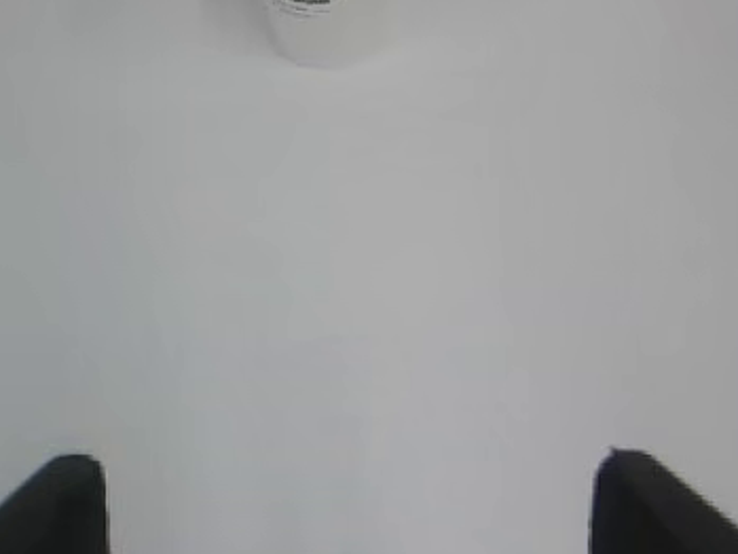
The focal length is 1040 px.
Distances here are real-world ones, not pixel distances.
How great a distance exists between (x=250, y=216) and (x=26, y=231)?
0.098 m

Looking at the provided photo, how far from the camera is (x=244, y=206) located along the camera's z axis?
45.8 cm

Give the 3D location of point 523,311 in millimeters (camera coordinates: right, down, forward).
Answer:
(62, 14, 419)

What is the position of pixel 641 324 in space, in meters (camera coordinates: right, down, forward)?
(0.107, 0.019, 0.413)

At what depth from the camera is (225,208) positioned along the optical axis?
0.457 metres

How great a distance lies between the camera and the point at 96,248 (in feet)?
1.458

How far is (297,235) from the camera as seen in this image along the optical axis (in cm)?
44.7

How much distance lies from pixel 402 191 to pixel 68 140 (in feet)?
0.528

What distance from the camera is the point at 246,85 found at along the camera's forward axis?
1.659 feet

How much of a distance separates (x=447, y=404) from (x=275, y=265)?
0.318 ft

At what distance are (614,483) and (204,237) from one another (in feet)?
1.152

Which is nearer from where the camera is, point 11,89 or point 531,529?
point 531,529

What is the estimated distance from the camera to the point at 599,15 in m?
0.528

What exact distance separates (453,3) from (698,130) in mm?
144

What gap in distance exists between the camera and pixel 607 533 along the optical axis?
114mm

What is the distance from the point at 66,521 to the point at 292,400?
295 mm

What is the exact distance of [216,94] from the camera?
1.650 feet

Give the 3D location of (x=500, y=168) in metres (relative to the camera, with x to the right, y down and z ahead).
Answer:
(0.059, -0.049, 0.467)

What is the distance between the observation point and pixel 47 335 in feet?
1.369
